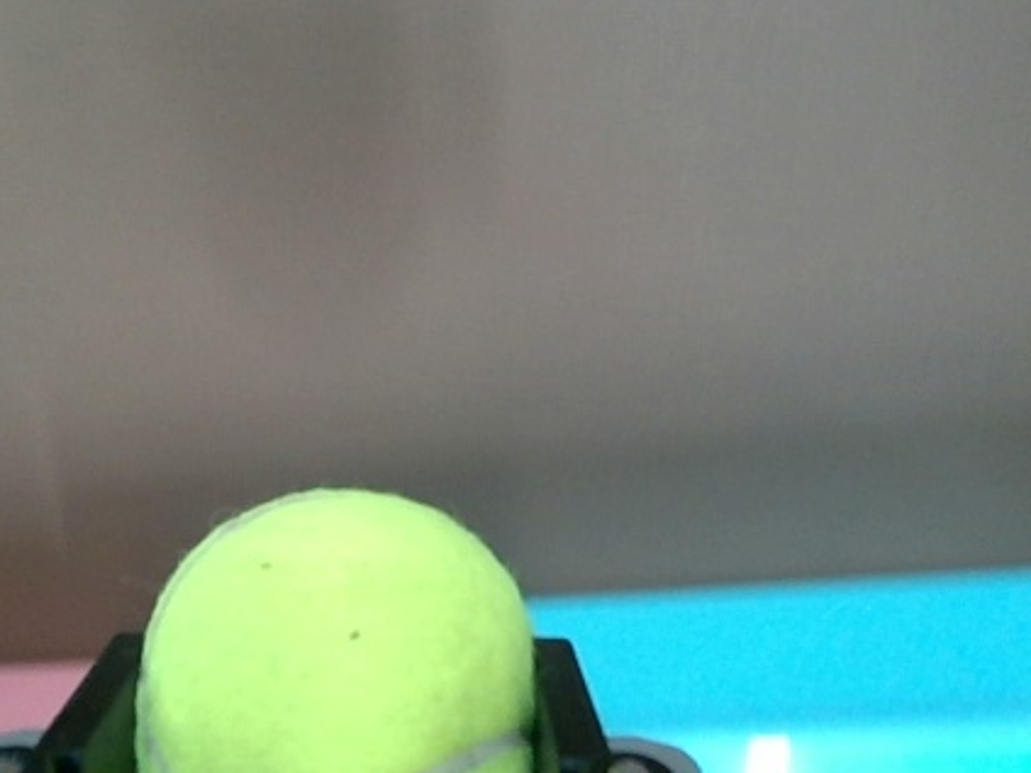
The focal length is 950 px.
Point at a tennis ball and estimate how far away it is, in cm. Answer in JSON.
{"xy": [337, 676], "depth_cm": 12.4}
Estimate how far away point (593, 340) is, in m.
0.291
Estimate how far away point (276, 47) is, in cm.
28.9
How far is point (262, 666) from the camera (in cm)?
12.5
